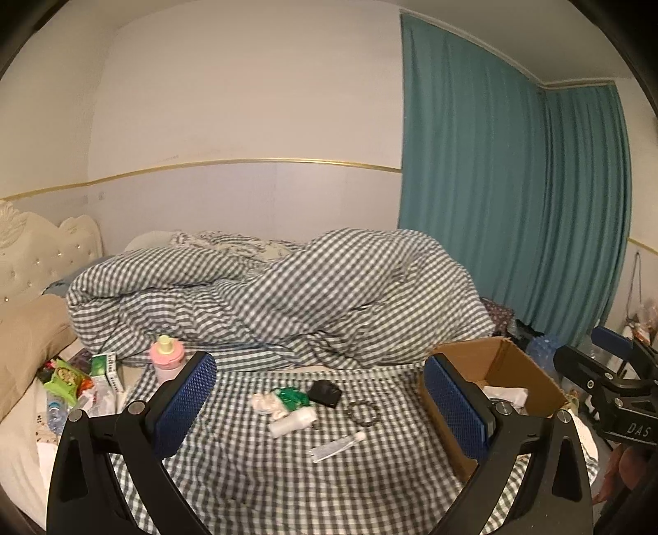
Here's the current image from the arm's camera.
When the thin white tube at column 337, row 447 and the black pouch at column 325, row 393 are compared by camera distance, the farther is the black pouch.
The cardboard box at column 506, row 362 appears at a camera distance of 18.5 inches.
The distance from the camera to the green packet at column 292, row 397 is 19.4 inches.
Of the bunched checked duvet at column 309, row 288 and the white bottle at column 292, row 422, the one sitting further away is the bunched checked duvet.
The camera's distance to the spot at pixel column 525, row 290 is greater than its distance to the spot at pixel column 424, row 101 by 24.7 inches.
The cardboard box at column 506, row 362 and the thin white tube at column 337, row 447 sit about 17.3 inches from each other.
The spot at pixel column 184, row 153 is at a depth of 45.3 inches.
As the crow flies, the bunched checked duvet at column 309, row 288 to the black pouch at column 325, row 393 is 9.4 inches.
